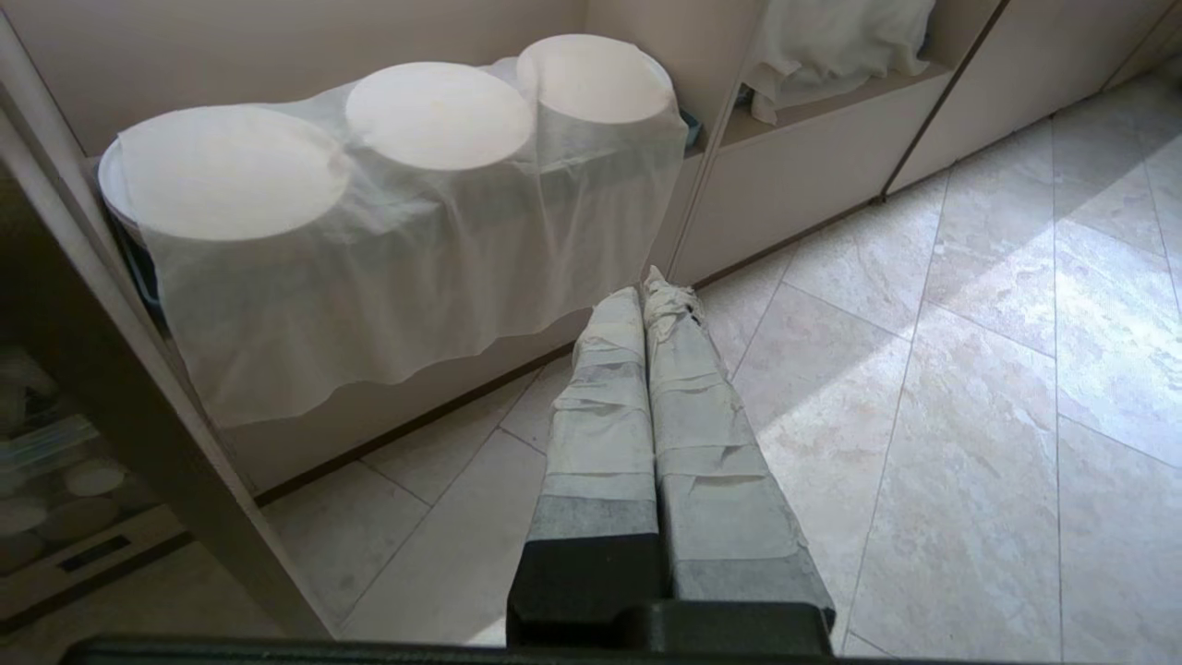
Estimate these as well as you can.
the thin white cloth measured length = 75 cm
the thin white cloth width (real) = 43 cm
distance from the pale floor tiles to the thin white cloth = 137 cm
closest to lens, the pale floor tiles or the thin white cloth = the thin white cloth
